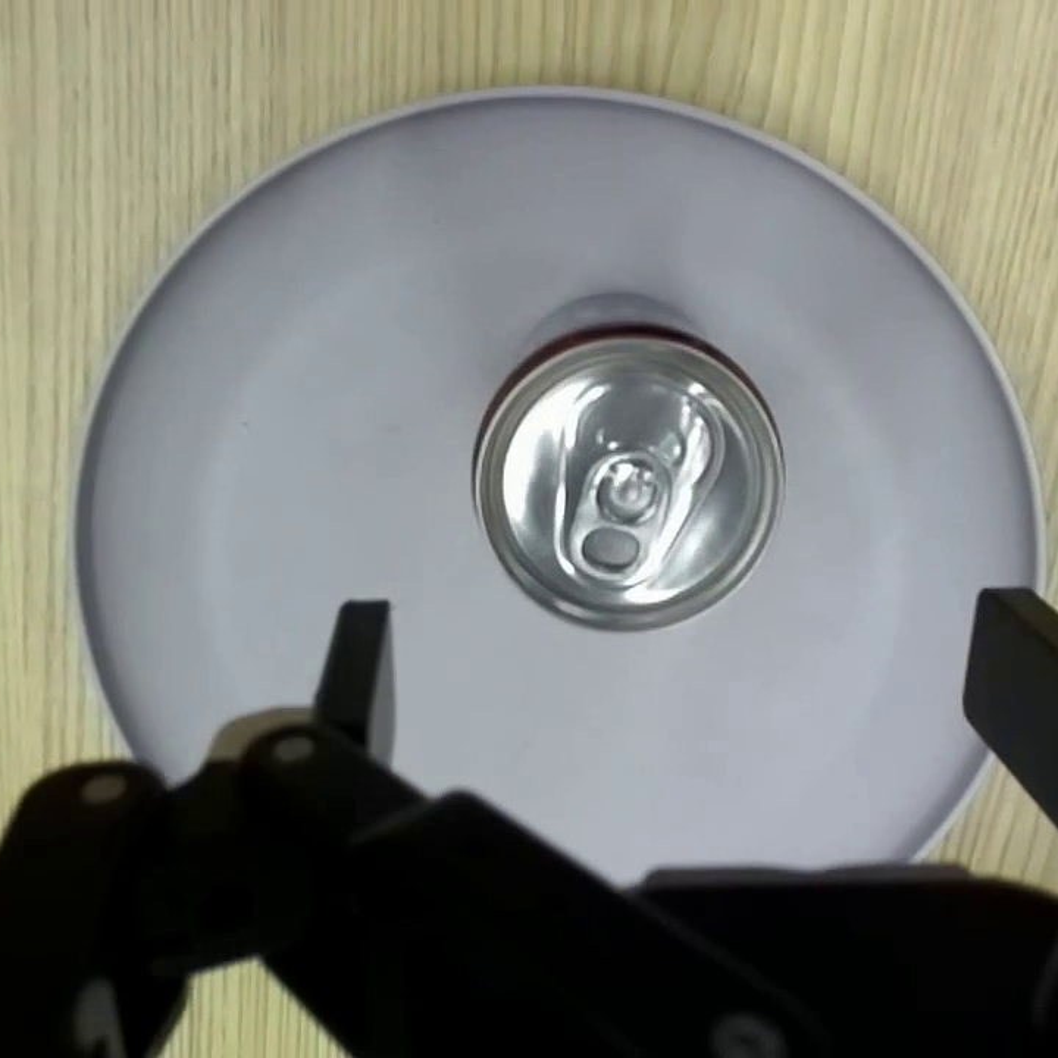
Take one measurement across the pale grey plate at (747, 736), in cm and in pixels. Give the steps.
Actual size ≈ 25.4 cm
Edges: (110, 368), (1040, 581)
Apparent size = sqrt((1040 - 110)^2 + (581 - 368)^2) = 954 px
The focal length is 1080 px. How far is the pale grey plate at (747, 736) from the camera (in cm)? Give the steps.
Depth = focal length * actual size / apparent size = 1080 * 25.4 / 954 = 28.8 cm
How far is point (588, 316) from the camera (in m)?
0.285
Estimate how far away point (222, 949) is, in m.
0.116
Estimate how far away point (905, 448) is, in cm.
28.5
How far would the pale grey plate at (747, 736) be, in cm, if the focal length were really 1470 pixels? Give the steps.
Depth = focal length * actual size / apparent size = 1470 * 25.4 / 954 = 39.1 cm
